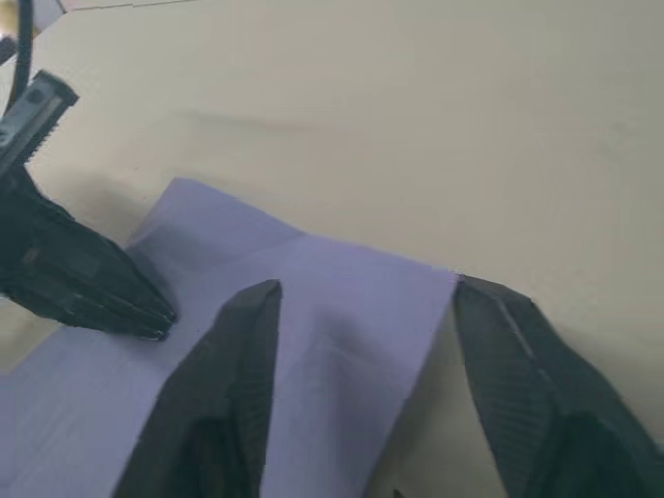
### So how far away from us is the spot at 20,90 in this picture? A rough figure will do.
From the look of it, the spot at 20,90 is 161 millimeters from the camera.

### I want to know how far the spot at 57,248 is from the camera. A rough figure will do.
The z-distance from the camera to the spot at 57,248 is 145 millimeters.

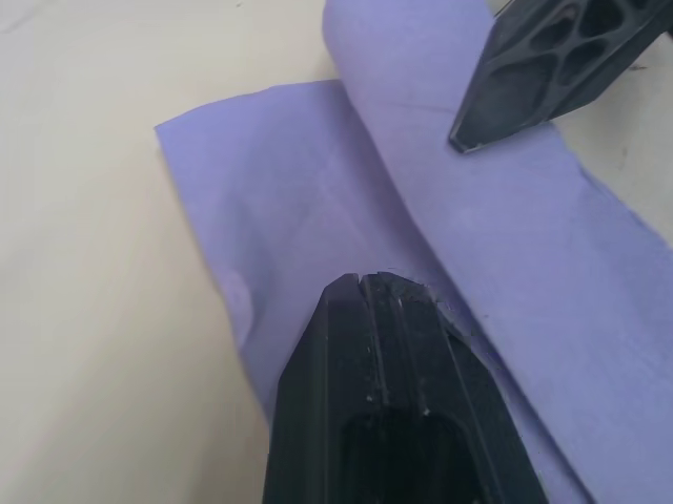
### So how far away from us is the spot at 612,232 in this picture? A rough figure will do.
From the look of it, the spot at 612,232 is 95 millimeters from the camera.

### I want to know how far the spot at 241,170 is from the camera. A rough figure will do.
The z-distance from the camera to the spot at 241,170 is 106 millimeters.

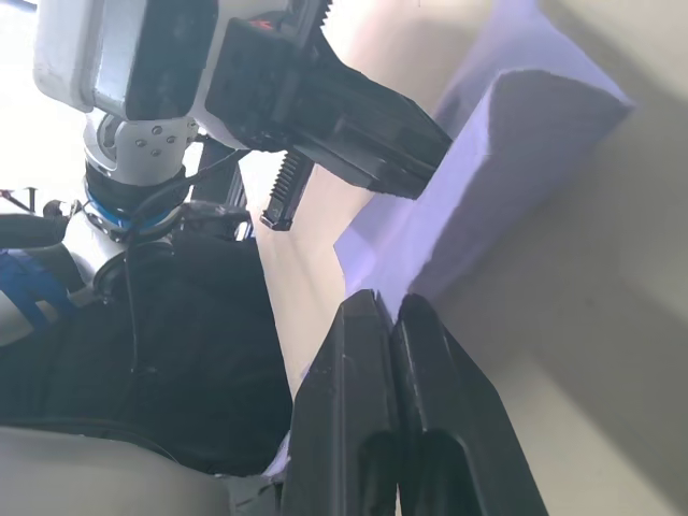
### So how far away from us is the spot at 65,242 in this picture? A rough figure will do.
From the look of it, the spot at 65,242 is 299 millimeters from the camera.

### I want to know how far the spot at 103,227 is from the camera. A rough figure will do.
The z-distance from the camera to the spot at 103,227 is 285 millimeters.

